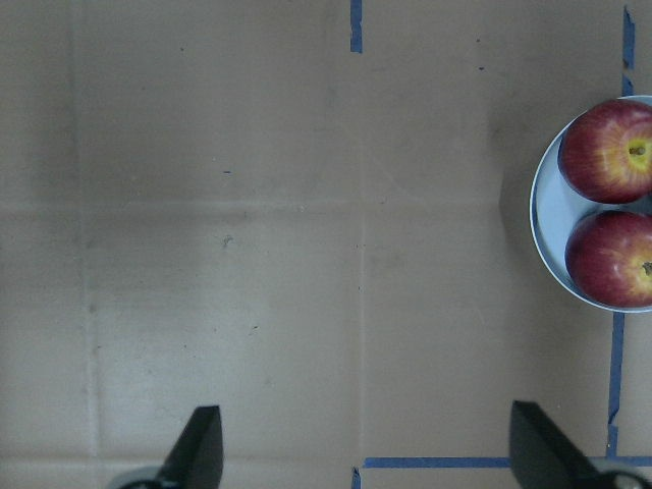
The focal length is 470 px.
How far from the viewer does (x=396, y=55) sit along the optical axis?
406 millimetres

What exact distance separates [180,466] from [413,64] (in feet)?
1.228

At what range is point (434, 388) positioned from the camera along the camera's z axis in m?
0.428

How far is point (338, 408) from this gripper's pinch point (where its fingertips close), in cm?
28.7

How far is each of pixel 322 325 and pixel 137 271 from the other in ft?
0.569

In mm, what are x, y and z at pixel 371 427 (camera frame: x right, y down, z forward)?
(36, 171, 432)

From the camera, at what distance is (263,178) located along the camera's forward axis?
0.415 metres

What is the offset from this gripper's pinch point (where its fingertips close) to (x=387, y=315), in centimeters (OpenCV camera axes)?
(3.9, 0.7, 26.4)

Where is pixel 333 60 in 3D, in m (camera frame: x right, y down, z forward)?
(0.001, -0.156, 0.406)

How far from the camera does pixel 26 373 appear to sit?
431 mm

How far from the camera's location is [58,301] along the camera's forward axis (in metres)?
0.425

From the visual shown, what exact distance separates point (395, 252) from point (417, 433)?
169 millimetres

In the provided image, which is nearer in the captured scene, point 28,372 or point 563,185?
point 563,185

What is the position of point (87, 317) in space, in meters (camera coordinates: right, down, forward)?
(-0.222, 0.069, 0.426)

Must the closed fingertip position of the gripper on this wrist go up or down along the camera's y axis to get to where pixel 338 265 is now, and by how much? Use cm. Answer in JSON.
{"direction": "up", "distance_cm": 3.8}

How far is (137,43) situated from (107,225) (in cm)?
16.1

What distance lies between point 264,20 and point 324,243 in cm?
19.9

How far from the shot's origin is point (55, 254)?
0.422 m

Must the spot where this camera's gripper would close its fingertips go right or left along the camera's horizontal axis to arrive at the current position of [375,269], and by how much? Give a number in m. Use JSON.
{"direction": "right", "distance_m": 0.028}

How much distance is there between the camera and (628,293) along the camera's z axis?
35.4 centimetres

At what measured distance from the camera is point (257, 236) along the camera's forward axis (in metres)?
0.419

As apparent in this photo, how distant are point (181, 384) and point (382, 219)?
0.237 meters

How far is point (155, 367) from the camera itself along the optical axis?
16.90 inches
